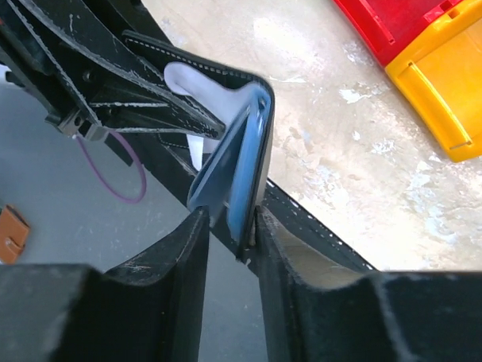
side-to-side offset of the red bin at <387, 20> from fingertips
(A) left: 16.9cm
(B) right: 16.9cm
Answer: B
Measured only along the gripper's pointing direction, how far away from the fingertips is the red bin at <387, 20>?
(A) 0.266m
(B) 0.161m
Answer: A
